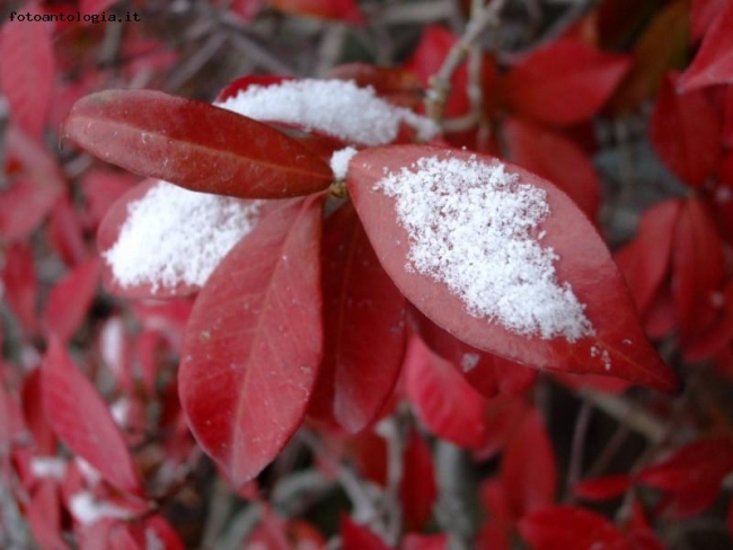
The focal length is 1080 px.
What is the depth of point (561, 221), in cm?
14.5
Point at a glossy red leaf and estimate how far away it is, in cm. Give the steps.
Location: (568, 267)
Edges: (347, 177), (677, 382)
Apparent size = sqrt((677 - 347)**2 + (382 - 177)**2) = 388 px
True size ~ 5.1 cm
Depth = focal length * true size / apparent size = 1080 * 5.1 / 388 = 14.2 cm
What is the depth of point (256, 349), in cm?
16.8
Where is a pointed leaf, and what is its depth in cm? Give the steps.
Location: (553, 231)
Edges: (352, 159), (674, 384)
Apparent size = sqrt((674 - 352)**2 + (384 - 159)**2) = 393 px
True size ~ 5.3 cm
Depth = focal length * true size / apparent size = 1080 * 5.3 / 393 = 14.6 cm
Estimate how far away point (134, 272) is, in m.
0.18
